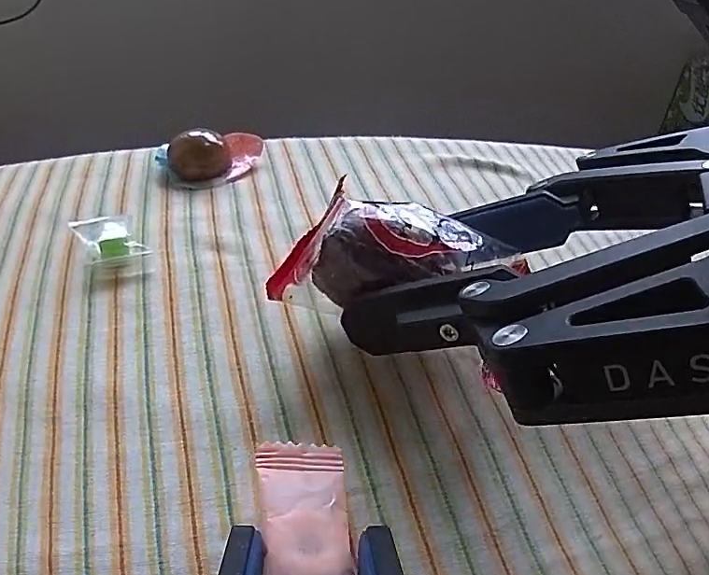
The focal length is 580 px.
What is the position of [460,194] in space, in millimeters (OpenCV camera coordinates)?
(50, -45, 268)

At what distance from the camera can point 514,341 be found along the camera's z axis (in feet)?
0.333

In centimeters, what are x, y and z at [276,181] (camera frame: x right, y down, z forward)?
(-3.4, -4.8, 25.4)

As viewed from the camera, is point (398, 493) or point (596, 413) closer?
point (596, 413)

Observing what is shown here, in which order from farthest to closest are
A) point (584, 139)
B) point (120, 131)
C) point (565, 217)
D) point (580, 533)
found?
1. point (584, 139)
2. point (120, 131)
3. point (565, 217)
4. point (580, 533)

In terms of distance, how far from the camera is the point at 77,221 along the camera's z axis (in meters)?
0.216

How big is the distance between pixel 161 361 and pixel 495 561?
0.370ft

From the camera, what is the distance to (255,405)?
0.523ft

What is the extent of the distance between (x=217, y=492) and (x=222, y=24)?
1.893ft

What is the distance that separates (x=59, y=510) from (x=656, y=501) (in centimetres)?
17.4

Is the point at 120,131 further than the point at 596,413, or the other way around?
the point at 120,131

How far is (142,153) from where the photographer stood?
26.4 centimetres

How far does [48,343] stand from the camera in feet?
0.545

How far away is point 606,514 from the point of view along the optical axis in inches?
5.79

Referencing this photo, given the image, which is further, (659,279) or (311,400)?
(311,400)

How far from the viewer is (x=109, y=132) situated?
0.620 metres

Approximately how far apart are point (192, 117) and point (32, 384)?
1.802 ft

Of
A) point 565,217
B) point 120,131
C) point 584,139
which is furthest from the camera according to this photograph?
point 584,139

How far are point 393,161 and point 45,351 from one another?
0.186 m

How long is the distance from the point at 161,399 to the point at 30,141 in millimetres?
582

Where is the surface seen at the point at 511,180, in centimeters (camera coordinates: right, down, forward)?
(8.1, -5.7, 28.7)

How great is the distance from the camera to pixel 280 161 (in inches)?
10.55

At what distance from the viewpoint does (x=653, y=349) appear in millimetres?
86
